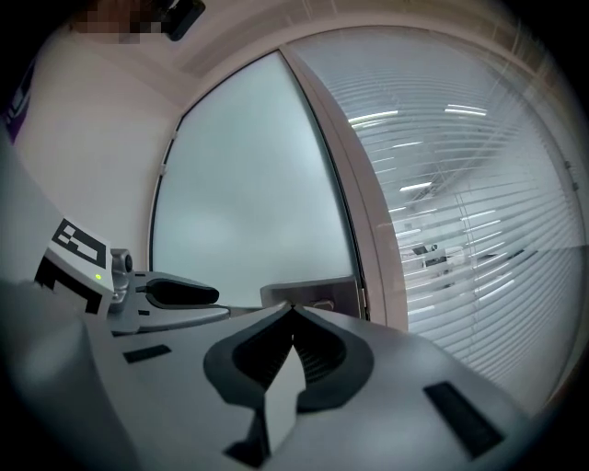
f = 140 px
Prompt: What's the distance from my viewpoint to the spot at pixel (373, 191)?
a) 19 cm b) 12 cm c) 8 cm
Response: a)

Prompt: Which is nearer to the camera, would you say: the handle plate @ (317, 292) or the spot at pixel (289, 163)?
a) the handle plate @ (317, 292) b) the spot at pixel (289, 163)
Response: a)

Prompt: Distance of the spot at pixel (360, 289) from the lens?
a) 37 cm b) 71 cm c) 19 cm
Response: c)

Prompt: Which is at a greater distance from the camera, the spot at pixel (271, 259) or the spot at pixel (409, 321)?
a) the spot at pixel (271, 259) b) the spot at pixel (409, 321)
Response: a)

